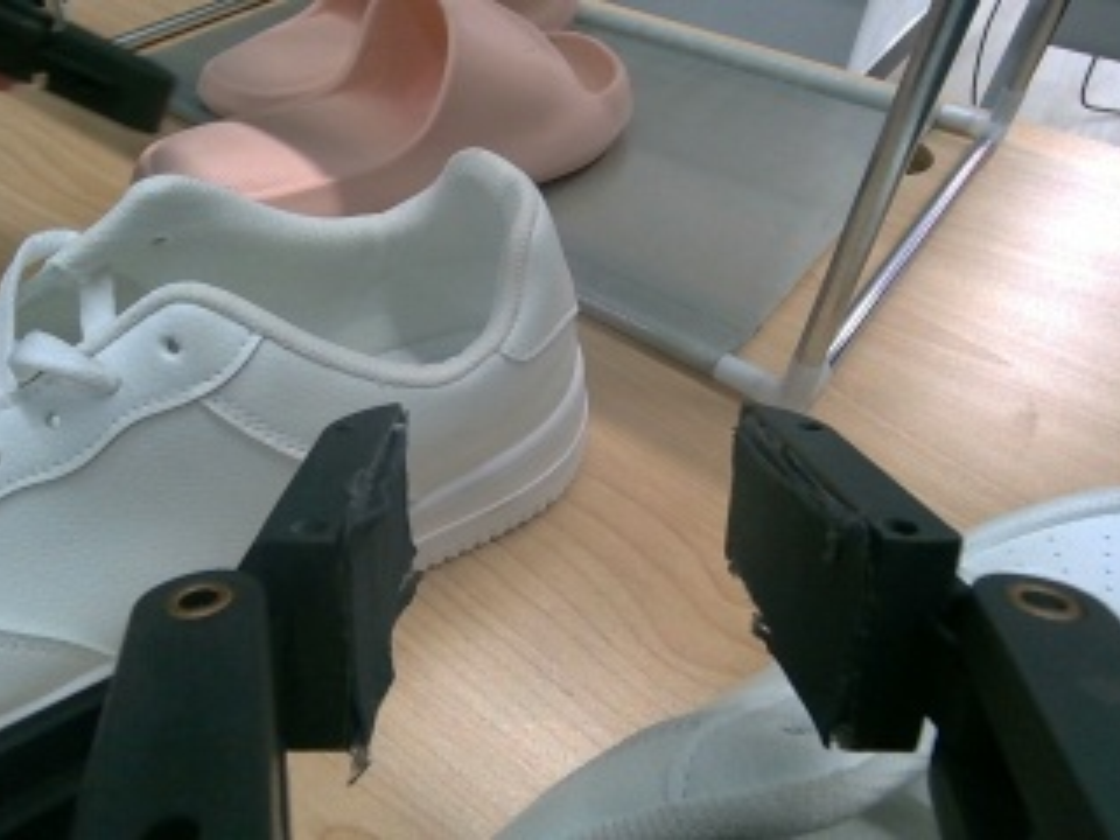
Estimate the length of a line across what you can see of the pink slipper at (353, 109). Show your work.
Real size ≈ 23.0 cm
Edges: (147, 147), (616, 62)
Size in pixels = √((616 - 147)² + (147 - 62)²) = 477 px
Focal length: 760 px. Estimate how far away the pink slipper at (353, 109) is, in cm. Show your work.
Depth = focal length · real size / size in pixels = 760 · 23.0 / 477 = 36.6 cm
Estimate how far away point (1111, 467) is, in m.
0.261
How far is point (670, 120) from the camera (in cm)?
41.8
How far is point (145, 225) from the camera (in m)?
0.189
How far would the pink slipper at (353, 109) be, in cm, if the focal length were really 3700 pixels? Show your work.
Depth = focal length · real size / size in pixels = 3700 · 23.0 / 477 = 178.4 cm
